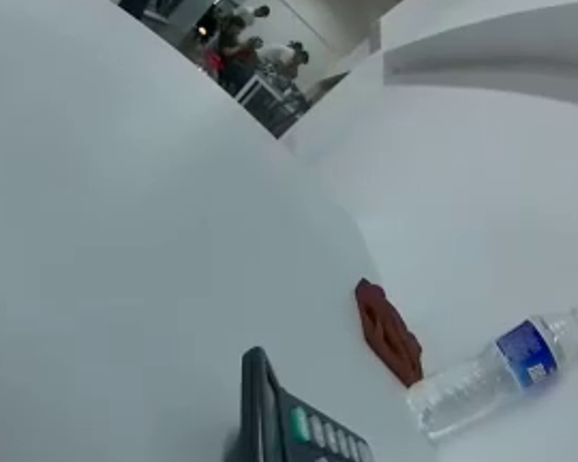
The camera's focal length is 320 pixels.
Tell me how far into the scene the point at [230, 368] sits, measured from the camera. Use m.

0.164 metres

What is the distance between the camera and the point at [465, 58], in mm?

1215 millimetres

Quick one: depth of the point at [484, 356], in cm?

29.1 centimetres

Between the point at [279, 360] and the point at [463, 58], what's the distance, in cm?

146.4 centimetres

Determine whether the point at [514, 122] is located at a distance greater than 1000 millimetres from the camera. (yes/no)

no

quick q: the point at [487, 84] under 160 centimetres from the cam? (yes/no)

yes

